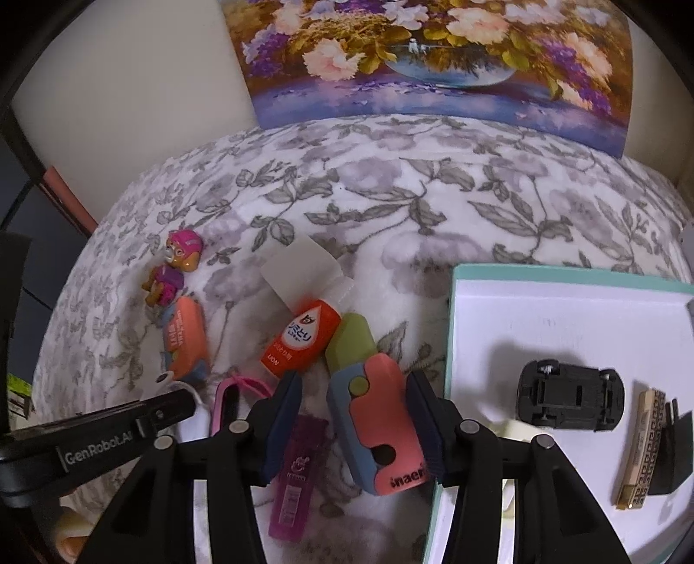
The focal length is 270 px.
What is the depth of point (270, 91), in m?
0.300
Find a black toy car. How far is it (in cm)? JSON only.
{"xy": [560, 396], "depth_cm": 9.3}
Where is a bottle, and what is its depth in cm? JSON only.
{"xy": [295, 349], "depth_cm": 14.5}
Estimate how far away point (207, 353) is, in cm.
17.4
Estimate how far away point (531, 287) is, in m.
0.136
